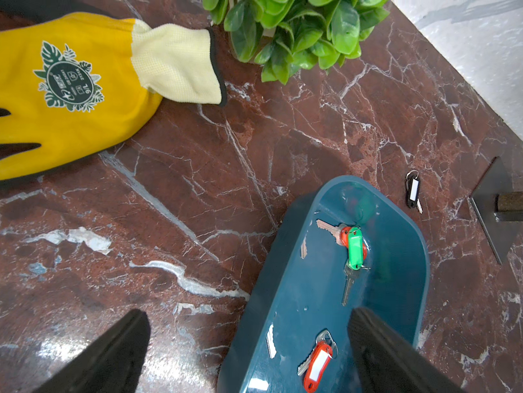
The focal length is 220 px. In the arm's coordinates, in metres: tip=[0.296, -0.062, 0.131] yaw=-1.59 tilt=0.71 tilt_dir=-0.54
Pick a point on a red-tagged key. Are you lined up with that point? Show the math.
Red-tagged key: at (317, 364)
Going straight down, the gripper lands at: (197, 270)
Gap right in the picture: about 0.130 m
Gap up in the picture: about -0.101 m
Picture right, in the arm's axes = (cos(yaw), sin(yaw)) = (cos(-1.59), sin(-1.59)) = (-0.019, -1.000)
Picture up, in the arm's axes = (-sin(yaw), cos(yaw)) = (1.000, -0.019)
Move = gap right * picture right + gap up * picture up = 0.130 * (-0.019, -1.000) + (-0.101) * (1.000, -0.019) = (-0.103, -0.128) m
Goal = tip + move = (0.296, -0.062) + (-0.103, -0.128) = (0.193, -0.190) m
Length of the move = sqrt((-0.103)^2 + (-0.128)^2) = 0.164 m
Lined up (within 0.02 m)? 0.164 >= 0.02, so no
